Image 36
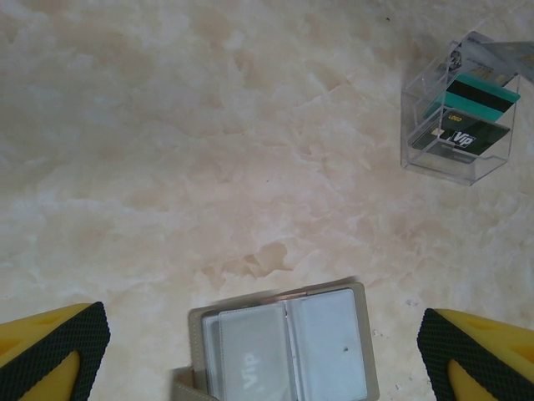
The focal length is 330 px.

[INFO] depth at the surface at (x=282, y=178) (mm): 300
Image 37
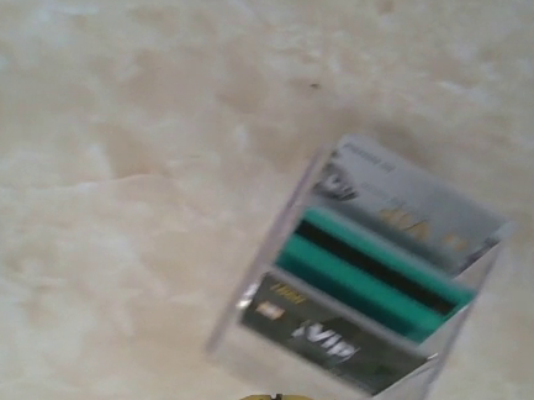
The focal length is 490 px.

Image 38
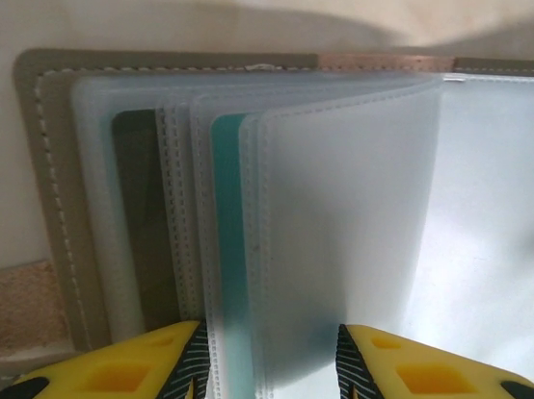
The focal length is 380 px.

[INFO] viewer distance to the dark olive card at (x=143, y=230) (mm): 82
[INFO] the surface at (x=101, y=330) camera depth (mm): 90
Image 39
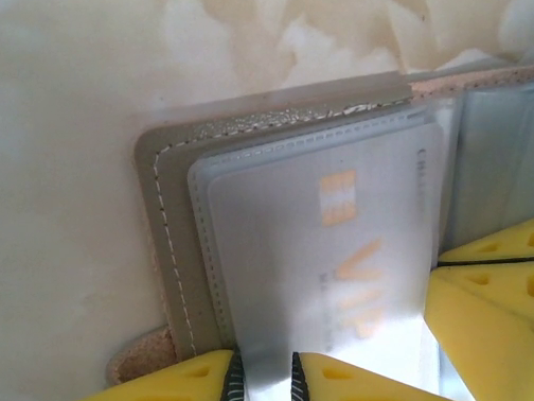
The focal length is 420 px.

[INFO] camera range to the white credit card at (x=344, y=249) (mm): 90
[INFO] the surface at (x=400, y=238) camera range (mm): 96
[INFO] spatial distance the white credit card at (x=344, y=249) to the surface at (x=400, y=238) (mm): 15
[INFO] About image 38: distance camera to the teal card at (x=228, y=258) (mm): 82
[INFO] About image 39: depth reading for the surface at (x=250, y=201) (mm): 80
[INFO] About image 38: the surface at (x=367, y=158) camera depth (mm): 87
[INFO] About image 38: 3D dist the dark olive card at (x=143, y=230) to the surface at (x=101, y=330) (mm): 29
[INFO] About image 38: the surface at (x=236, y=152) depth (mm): 73
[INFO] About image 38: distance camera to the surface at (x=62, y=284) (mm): 82
